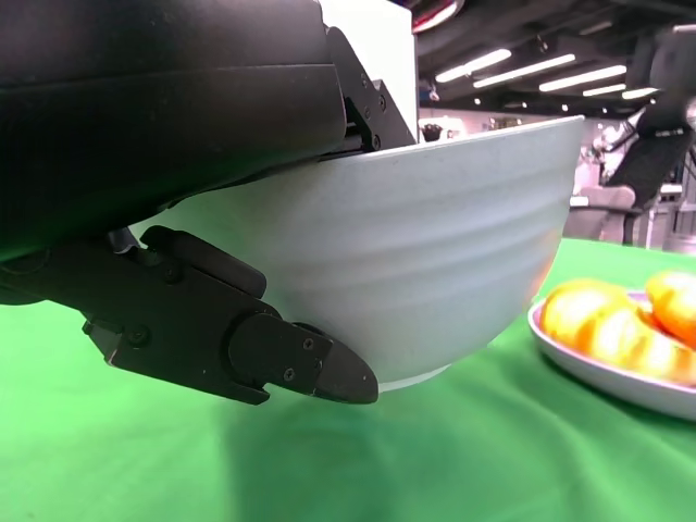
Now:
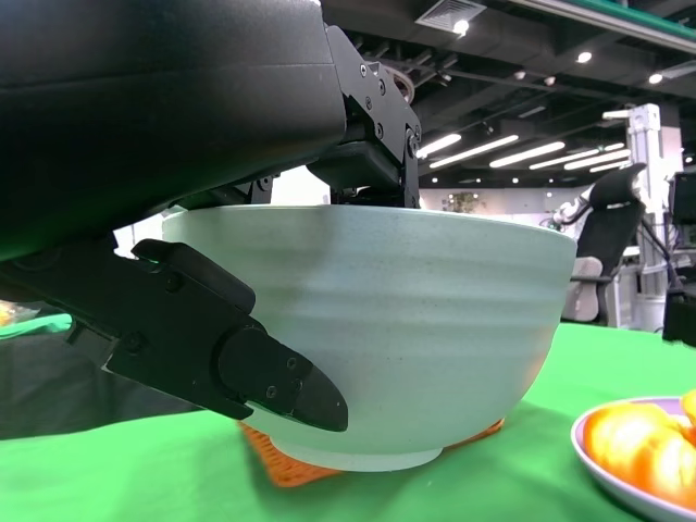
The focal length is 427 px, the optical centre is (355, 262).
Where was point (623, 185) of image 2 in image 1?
[675, 111]
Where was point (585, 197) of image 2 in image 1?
[632, 123]
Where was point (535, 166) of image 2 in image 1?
[590, 93]
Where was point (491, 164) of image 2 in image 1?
[540, 87]
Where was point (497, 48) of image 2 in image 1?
out of view
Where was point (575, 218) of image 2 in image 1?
[618, 145]
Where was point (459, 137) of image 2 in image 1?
[508, 54]
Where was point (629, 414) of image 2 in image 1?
[587, 291]
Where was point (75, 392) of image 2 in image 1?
hidden
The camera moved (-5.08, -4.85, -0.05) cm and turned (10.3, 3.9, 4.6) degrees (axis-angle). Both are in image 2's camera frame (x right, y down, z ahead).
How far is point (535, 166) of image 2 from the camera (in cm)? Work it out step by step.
Match in image 1: (590, 93)
Lens distortion: small
Corrected for the turn = (590, 93) rotated by (-10.3, -3.9, -4.6) degrees = (532, 165)
Disparity in x = 532 - 535 = -3 px, too small to triangulate
Estimated depth ≈ 637.2 cm
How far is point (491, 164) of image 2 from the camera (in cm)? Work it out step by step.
Match in image 1: (540, 87)
Lens distortion: small
Corrected for the turn = (540, 87) rotated by (-10.3, -3.9, -4.6) degrees = (487, 163)
Disparity in x = 487 - 491 = -4 px, too small to triangulate
Estimated depth ≈ 633.9 cm
